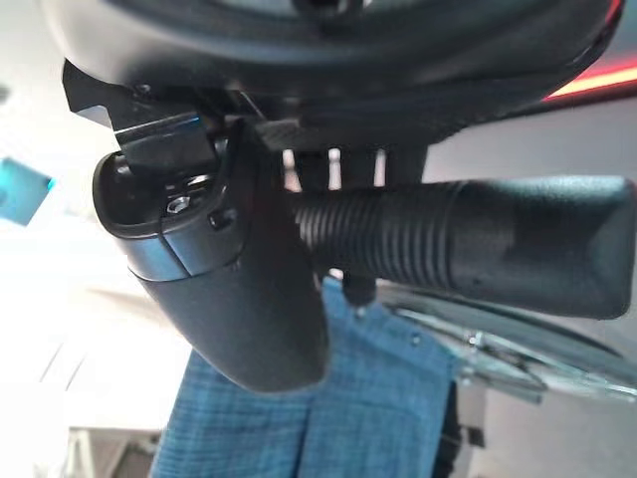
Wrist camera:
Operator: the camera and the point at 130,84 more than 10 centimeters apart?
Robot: no
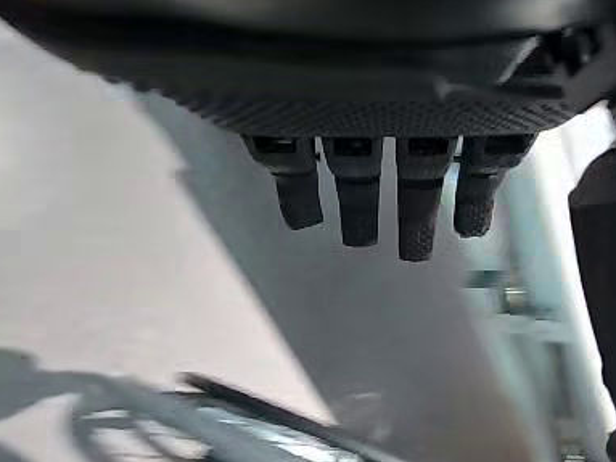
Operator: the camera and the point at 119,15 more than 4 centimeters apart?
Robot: yes
